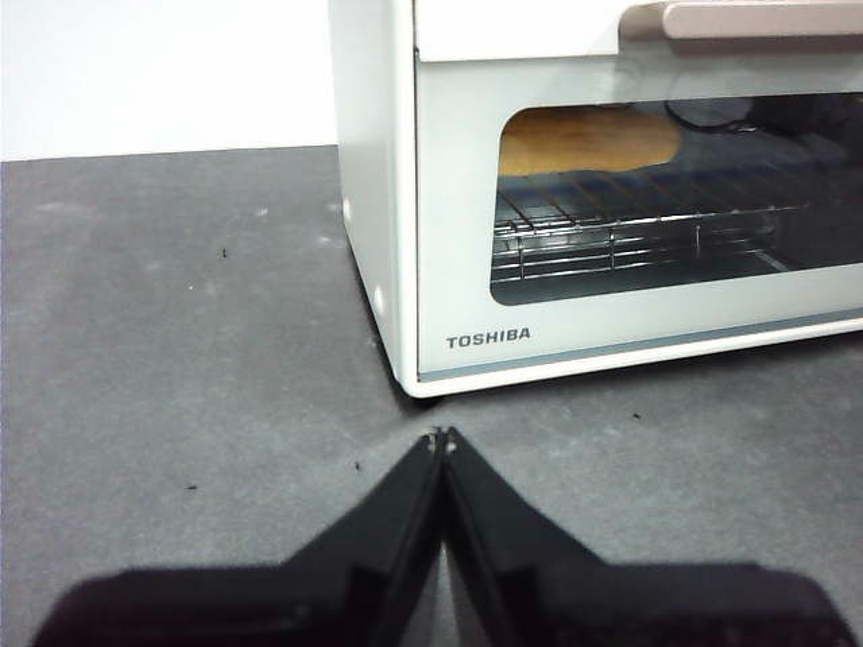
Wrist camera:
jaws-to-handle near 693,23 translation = right: 7.9 centimetres, up: 9.2 centimetres and forward: 11.2 centimetres
